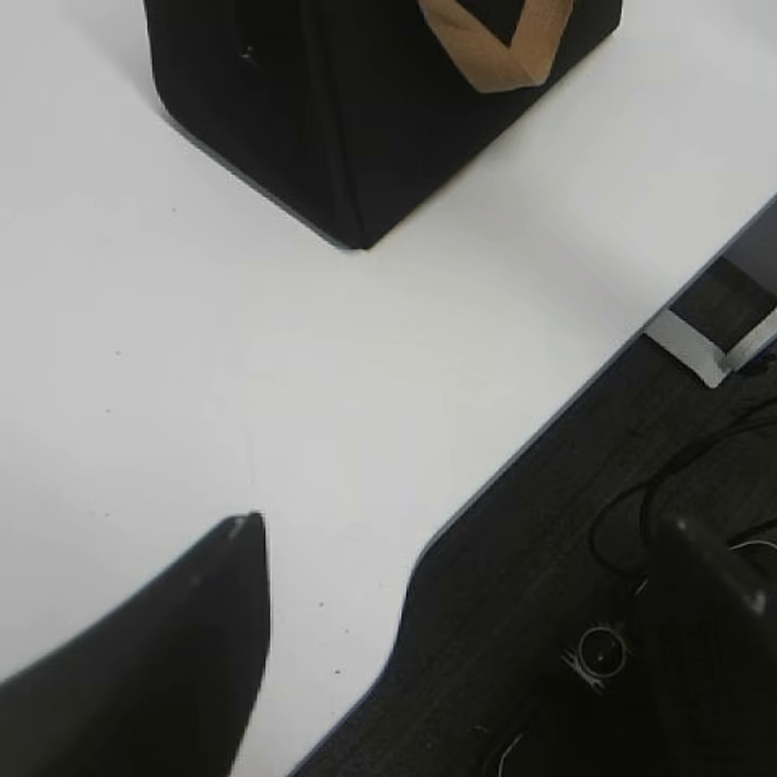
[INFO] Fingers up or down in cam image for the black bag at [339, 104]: Up.
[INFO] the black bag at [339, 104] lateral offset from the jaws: 0.04 m to the left.
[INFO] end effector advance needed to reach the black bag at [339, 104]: 0.23 m.
